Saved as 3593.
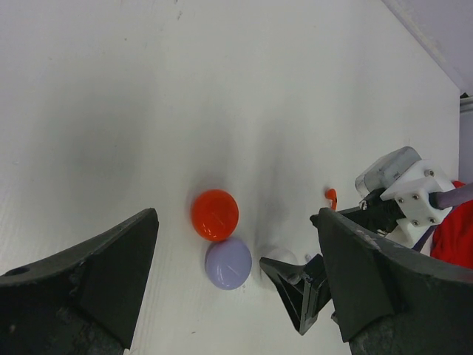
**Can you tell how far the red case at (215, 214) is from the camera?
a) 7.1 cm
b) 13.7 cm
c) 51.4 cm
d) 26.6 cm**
d) 26.6 cm

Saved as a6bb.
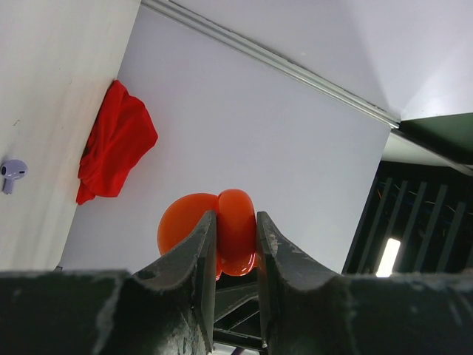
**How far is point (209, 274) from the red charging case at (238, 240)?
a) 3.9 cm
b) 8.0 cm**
a) 3.9 cm

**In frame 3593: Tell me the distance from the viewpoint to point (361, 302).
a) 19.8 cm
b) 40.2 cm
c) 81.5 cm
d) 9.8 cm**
d) 9.8 cm

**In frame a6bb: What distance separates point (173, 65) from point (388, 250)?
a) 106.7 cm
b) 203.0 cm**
b) 203.0 cm

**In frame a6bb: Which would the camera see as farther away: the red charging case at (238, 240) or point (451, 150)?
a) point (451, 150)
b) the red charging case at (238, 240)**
a) point (451, 150)

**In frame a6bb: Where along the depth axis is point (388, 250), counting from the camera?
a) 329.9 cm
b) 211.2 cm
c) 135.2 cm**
b) 211.2 cm

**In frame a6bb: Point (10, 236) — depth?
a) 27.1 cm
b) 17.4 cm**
a) 27.1 cm

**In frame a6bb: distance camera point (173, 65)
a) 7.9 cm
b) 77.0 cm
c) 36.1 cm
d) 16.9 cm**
b) 77.0 cm

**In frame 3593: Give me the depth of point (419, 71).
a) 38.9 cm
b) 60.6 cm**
b) 60.6 cm

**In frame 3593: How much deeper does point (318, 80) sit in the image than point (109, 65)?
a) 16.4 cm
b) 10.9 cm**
a) 16.4 cm

